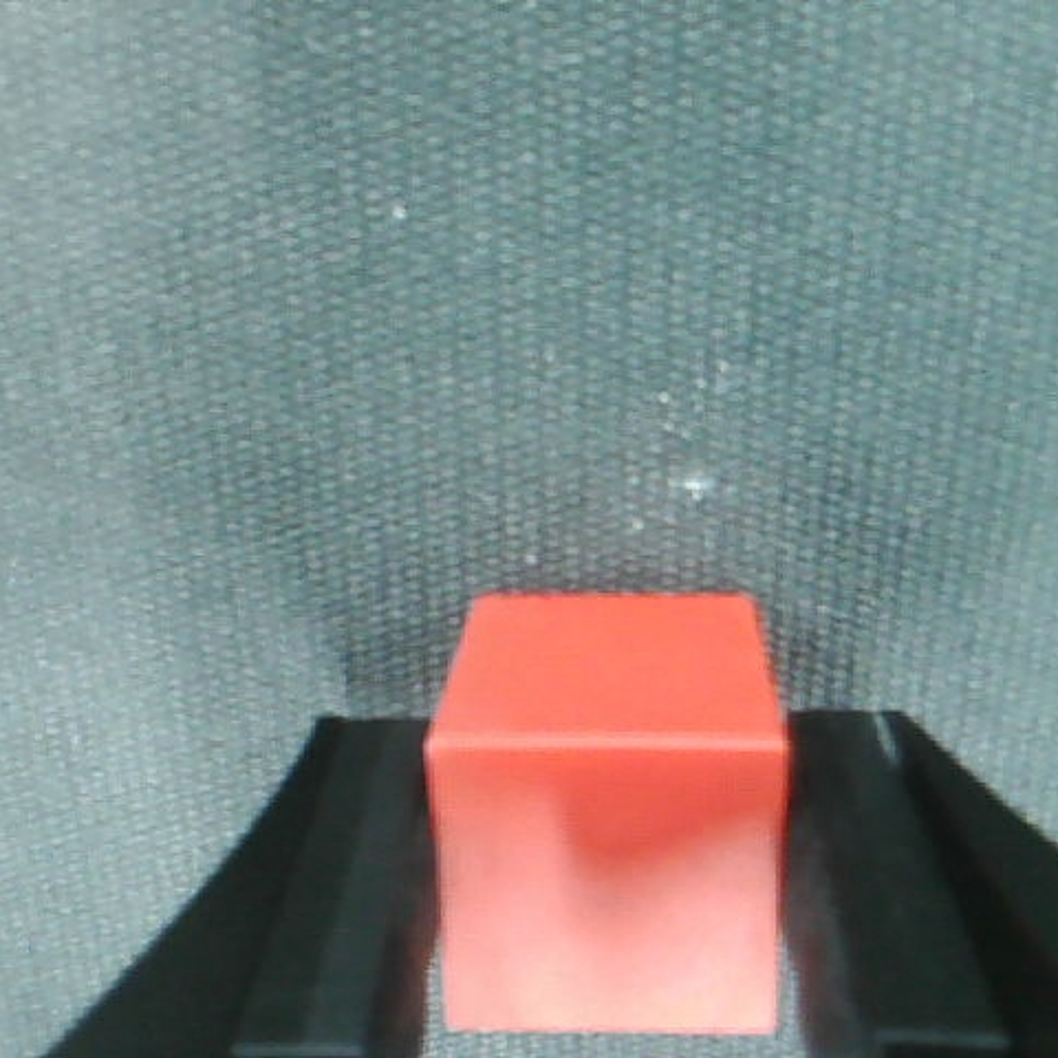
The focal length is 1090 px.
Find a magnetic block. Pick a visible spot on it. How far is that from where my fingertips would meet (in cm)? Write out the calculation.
Where the fingertips would meet: pixel (597, 765), depth ≈ 12.0 cm
Magnetic block: pixel (609, 739), depth ≈ 10.2 cm
Ahead = object depth - fingertip depth = 10.2 - 12.0 = -1.8 cm
Right of the fingertips ≈ 0.1 cm
Down from the fingertips ≈ -0.7 cm
Distance = sqrt(ahead^2 + right^2 + down^2) = sqrt((-1.8)^2 + 0.1^2 + (-0.7)^2) = 1.9 cm
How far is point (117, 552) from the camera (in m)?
0.128
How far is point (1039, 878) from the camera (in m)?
0.088
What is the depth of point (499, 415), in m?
0.122
